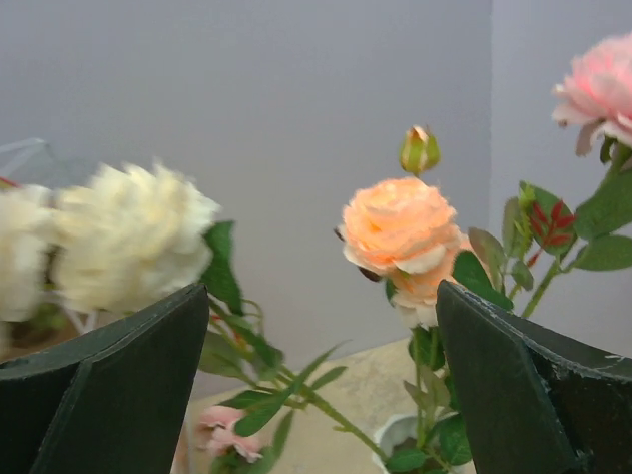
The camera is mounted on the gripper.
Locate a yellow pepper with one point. Not in view.
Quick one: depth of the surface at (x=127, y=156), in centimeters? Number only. 50.7
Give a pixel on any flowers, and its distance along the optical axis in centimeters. (x=402, y=231), 23.0 cm
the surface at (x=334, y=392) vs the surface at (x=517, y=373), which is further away surface at (x=334, y=392)
